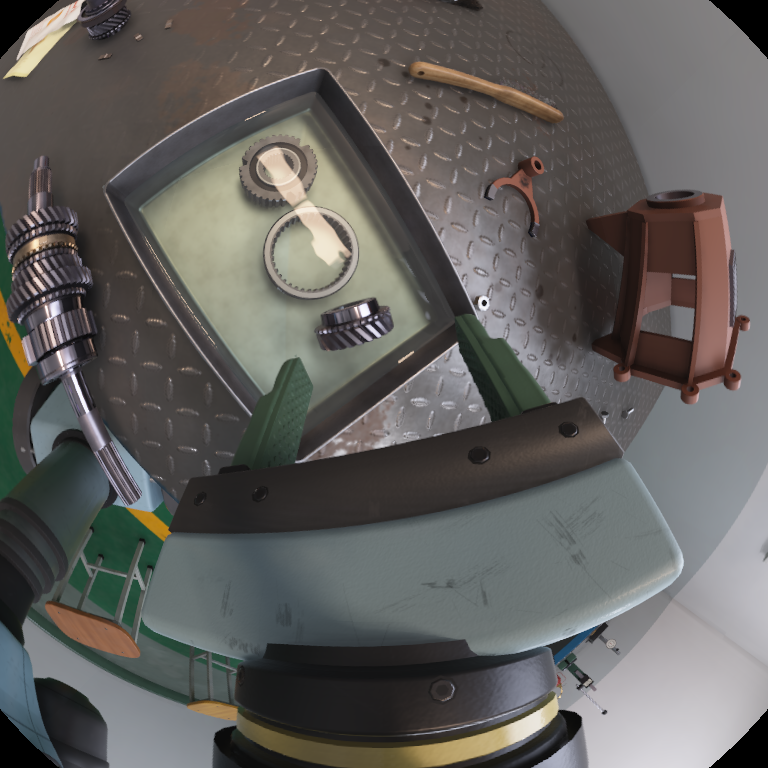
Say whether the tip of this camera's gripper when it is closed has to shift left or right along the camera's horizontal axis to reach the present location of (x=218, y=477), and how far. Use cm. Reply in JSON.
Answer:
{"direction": "left", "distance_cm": 4.3}

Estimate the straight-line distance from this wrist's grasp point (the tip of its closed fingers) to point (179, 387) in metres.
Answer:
0.209

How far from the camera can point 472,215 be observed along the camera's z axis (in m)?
0.300

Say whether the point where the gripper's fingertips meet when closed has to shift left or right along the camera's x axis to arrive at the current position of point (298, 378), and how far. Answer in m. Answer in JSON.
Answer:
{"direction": "left", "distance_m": 0.039}

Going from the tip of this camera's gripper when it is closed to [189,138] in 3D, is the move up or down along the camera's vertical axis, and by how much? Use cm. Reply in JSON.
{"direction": "up", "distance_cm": 16.5}

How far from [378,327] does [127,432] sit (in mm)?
269

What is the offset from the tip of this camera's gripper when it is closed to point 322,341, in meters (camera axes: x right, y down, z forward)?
(-0.046, -0.018, 0.082)

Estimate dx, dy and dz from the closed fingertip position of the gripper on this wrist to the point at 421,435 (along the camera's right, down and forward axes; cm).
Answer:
(4.6, 7.6, 19.6)

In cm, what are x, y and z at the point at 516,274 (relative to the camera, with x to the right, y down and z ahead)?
(16.7, -13.8, 34.1)

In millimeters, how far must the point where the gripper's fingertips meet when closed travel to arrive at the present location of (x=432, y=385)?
193

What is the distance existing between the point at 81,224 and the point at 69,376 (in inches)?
5.97

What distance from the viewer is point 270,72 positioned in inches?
6.99

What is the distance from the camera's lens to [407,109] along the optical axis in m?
0.239

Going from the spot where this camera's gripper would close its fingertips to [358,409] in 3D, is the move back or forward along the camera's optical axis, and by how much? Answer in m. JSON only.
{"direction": "forward", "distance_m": 0.082}

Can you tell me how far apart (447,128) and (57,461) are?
31.34 inches

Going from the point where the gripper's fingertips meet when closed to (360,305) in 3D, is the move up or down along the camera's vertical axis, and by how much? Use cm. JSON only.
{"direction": "up", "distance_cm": 4.3}

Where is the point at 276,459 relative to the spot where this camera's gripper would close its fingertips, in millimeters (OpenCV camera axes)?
(-37, 43, -50)

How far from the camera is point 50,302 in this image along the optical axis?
0.399ft

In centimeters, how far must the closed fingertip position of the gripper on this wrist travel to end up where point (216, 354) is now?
13.0

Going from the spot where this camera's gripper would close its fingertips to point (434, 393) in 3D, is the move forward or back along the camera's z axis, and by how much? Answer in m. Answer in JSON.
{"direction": "forward", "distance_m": 0.187}
